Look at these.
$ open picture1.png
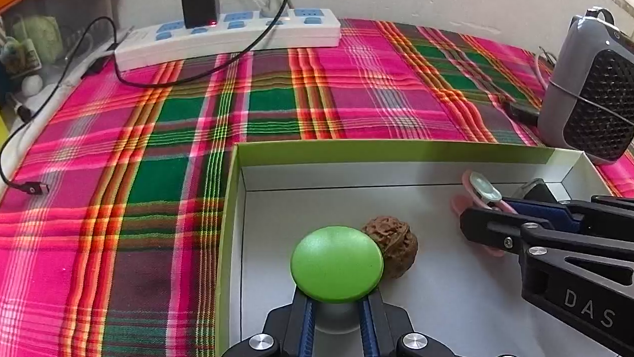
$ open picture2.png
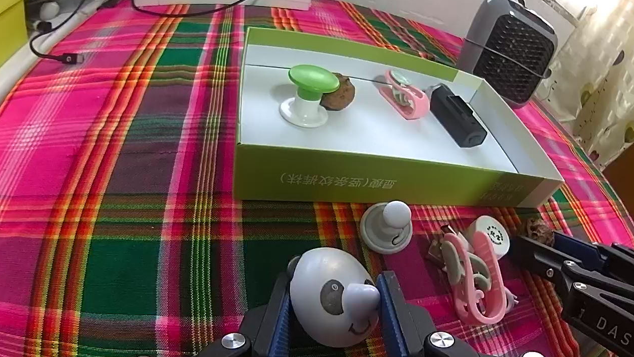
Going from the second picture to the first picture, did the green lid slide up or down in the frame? down
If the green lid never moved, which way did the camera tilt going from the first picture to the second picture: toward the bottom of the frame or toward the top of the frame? toward the bottom of the frame
